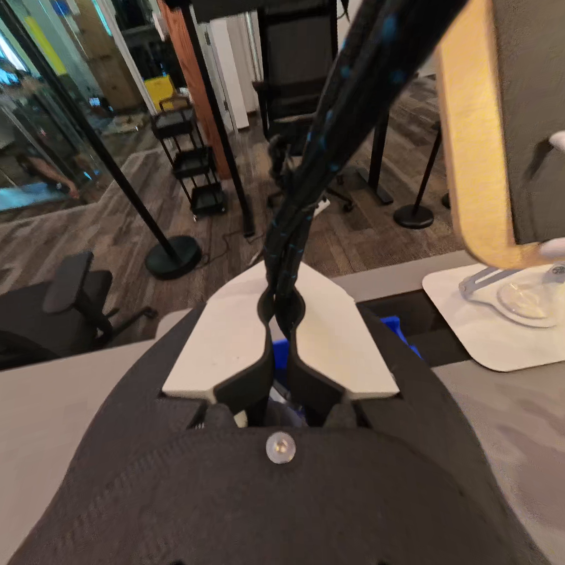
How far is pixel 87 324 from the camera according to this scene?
84.5 centimetres

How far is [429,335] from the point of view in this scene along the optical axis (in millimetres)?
340

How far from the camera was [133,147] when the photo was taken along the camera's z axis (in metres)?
3.552

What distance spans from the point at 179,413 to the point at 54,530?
0.082 ft

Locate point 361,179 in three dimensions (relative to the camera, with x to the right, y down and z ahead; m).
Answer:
(0.677, -0.883, 2.030)

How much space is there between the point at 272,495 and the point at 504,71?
0.318 m

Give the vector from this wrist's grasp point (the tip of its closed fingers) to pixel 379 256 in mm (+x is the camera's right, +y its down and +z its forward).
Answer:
(586, -147, 1292)

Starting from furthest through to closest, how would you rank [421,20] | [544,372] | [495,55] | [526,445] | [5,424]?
1. [5,424]
2. [544,372]
3. [526,445]
4. [495,55]
5. [421,20]

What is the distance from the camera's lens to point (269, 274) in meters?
0.100

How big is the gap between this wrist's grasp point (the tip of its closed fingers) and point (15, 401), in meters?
0.612

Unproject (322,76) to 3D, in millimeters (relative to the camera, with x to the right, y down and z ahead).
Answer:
(245, -1274, 1470)

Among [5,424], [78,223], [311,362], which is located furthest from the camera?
[78,223]

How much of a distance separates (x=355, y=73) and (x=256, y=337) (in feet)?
0.228

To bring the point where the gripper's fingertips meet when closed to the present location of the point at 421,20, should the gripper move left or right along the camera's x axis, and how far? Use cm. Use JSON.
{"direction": "right", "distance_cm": 1.8}

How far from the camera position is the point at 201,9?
2.916 ft

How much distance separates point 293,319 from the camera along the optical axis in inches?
4.17

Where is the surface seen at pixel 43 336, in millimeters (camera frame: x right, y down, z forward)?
(-817, 186, 812)

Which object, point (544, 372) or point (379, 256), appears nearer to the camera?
point (544, 372)

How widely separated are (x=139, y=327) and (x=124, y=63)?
171.09 inches

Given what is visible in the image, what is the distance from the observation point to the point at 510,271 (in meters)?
0.290

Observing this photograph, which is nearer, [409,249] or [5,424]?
[5,424]

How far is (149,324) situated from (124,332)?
149 millimetres

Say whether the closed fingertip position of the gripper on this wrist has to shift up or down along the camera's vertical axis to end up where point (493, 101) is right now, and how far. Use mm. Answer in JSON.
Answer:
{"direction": "up", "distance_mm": 140}

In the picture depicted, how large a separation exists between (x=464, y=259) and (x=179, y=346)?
49.4cm

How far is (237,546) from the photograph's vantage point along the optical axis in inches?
1.48

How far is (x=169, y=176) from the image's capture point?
2.685 m
